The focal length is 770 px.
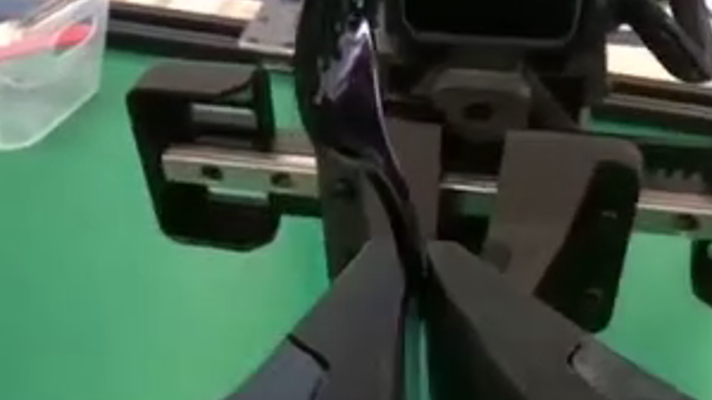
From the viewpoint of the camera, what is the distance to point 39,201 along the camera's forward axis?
0.430 m

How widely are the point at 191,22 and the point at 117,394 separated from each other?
414 mm

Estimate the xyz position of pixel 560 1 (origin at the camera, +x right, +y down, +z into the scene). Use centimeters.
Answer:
(4.9, -4.7, 18.1)

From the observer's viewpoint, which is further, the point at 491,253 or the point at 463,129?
the point at 463,129

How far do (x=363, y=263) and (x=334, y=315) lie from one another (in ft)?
0.056

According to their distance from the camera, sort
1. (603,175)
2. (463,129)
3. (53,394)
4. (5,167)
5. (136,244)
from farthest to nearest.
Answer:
(5,167)
(136,244)
(53,394)
(463,129)
(603,175)

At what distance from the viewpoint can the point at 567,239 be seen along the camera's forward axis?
171 millimetres

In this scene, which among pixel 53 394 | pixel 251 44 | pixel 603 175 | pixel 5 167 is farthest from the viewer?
pixel 251 44

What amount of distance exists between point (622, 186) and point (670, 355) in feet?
0.842

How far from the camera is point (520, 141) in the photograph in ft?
0.581

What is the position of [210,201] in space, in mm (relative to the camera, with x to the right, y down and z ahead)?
(-43, 0, 227)

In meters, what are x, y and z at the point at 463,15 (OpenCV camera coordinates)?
(0.027, -0.046, 0.190)

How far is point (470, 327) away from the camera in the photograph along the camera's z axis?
81 millimetres

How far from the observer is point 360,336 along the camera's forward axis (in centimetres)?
7.6

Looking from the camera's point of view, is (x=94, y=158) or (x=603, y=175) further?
(x=94, y=158)

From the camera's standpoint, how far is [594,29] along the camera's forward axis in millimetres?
192

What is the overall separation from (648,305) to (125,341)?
275 mm

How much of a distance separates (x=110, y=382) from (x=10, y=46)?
24.9 cm

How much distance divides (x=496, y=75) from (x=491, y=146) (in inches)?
0.72

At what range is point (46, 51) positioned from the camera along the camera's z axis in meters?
0.481

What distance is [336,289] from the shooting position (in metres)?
0.089

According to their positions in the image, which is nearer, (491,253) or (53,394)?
(491,253)

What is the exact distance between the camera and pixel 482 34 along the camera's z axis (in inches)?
7.61
